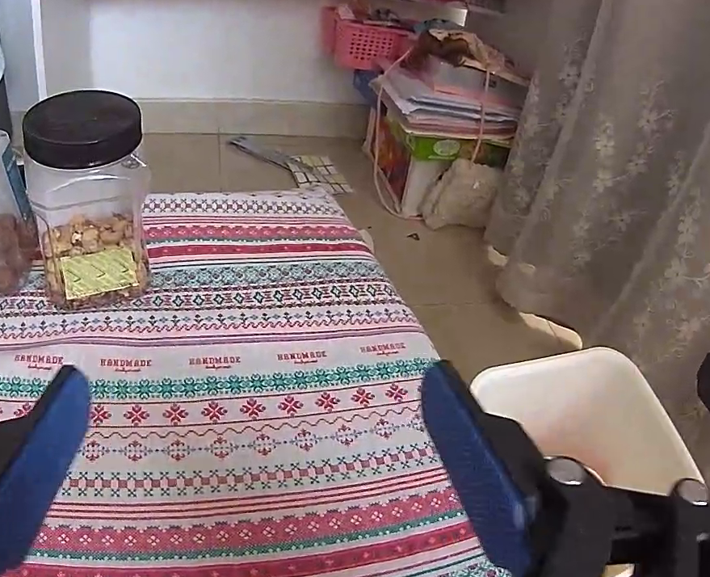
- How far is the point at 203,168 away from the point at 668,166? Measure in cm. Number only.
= 95.0
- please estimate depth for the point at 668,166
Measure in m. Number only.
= 0.619
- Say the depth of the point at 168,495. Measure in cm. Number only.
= 28.8
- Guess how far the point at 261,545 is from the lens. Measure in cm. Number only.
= 27.9
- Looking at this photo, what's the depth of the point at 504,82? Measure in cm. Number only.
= 90.5
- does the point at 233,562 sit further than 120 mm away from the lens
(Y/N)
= Y
